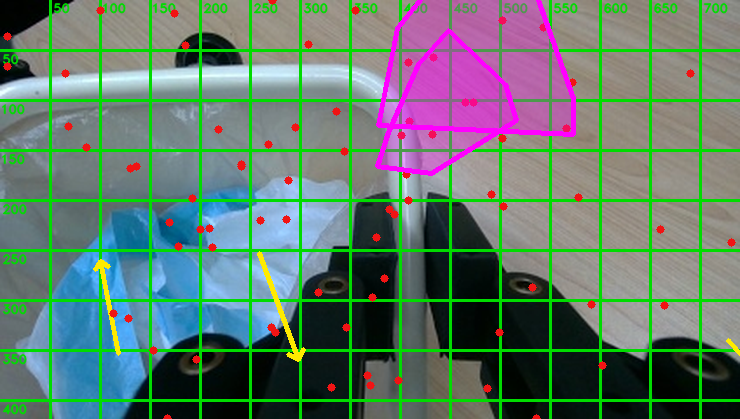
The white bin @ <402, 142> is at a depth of eleven centimetres.
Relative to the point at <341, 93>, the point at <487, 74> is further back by eighteen centimetres.
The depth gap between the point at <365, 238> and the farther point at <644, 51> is twenty-one centimetres.
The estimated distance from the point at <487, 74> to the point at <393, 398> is twenty-eight centimetres.
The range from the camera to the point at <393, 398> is nine centimetres.
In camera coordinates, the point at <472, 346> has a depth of eight centimetres.
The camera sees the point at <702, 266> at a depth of twenty-two centimetres.
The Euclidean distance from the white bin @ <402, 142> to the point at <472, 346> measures six centimetres.
